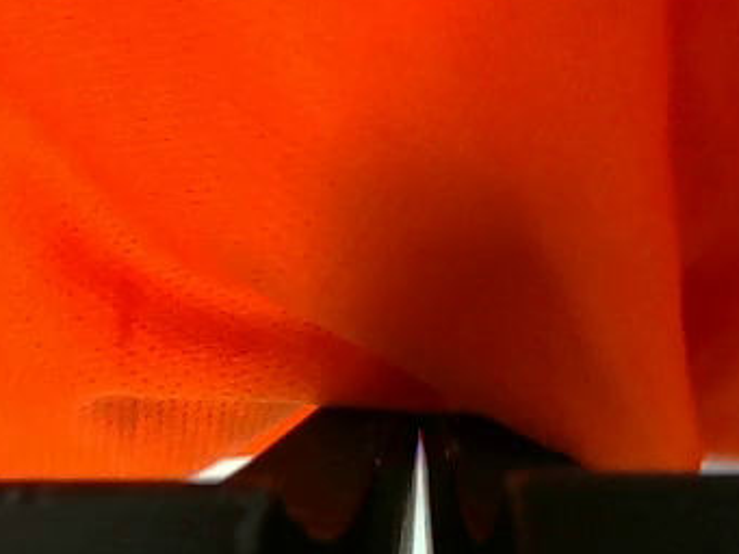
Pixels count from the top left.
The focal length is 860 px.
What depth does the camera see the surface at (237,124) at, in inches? 3.8
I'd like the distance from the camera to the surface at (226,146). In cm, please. 9.9
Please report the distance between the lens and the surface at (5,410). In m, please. 0.128
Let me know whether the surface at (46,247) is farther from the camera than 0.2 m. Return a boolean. False
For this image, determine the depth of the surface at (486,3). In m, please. 0.091
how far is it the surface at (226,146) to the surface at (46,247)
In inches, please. 1.3
